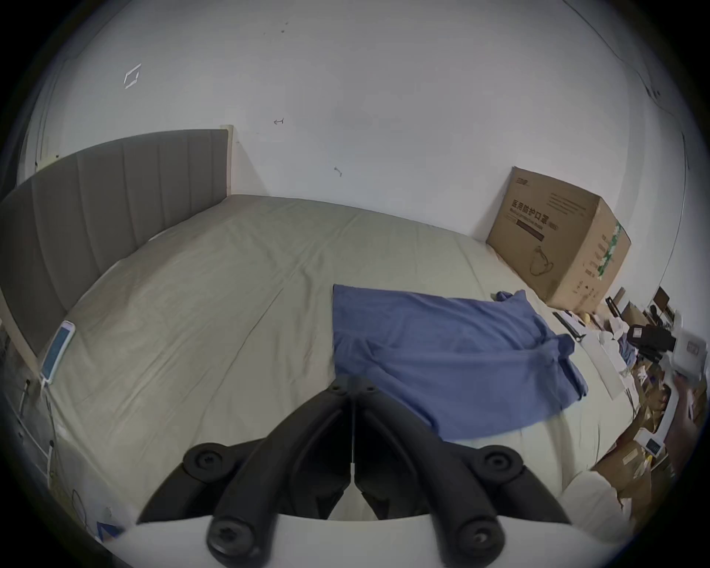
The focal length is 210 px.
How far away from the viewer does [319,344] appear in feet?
1.026

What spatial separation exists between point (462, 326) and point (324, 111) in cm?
102.3

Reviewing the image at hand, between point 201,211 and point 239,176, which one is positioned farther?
point 239,176

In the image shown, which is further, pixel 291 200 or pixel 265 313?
pixel 291 200

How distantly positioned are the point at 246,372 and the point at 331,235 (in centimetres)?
50.1

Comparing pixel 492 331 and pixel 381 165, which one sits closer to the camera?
pixel 492 331

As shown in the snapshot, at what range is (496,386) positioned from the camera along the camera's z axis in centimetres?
28.1

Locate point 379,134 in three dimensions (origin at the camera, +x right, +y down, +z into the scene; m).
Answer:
(0.111, -0.703, 0.812)

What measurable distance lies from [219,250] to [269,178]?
0.653 metres

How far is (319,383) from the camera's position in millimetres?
258

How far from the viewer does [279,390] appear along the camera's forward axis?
23.6cm

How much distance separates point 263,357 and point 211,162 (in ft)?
3.031

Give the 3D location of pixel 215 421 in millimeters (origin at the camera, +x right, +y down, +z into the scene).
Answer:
(-165, 161, 177)

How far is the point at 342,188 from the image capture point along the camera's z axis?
3.184 ft

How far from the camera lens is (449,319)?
1.342 ft

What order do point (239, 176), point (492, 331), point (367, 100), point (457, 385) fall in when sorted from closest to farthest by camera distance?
point (457, 385) < point (492, 331) < point (367, 100) < point (239, 176)

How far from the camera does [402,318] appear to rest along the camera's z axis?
395mm

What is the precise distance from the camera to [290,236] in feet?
1.980

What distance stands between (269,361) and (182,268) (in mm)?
337

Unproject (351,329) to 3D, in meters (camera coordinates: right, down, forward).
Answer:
(-0.007, 0.075, 0.351)

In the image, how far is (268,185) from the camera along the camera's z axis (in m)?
0.951

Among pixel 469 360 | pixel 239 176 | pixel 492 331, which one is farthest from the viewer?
pixel 239 176

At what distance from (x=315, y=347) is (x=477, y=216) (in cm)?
115.1
